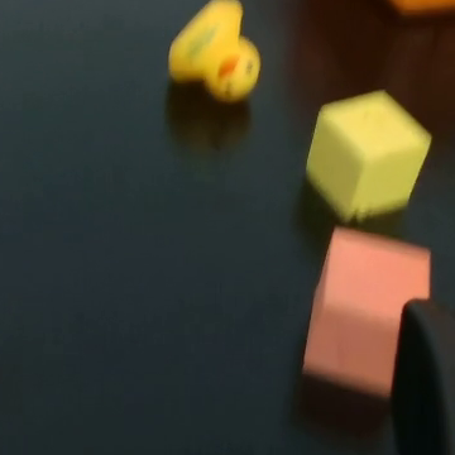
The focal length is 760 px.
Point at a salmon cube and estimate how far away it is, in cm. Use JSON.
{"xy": [365, 315], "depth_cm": 26.9}
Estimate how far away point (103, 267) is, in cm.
32.2
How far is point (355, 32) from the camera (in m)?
0.48
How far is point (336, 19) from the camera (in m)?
0.49
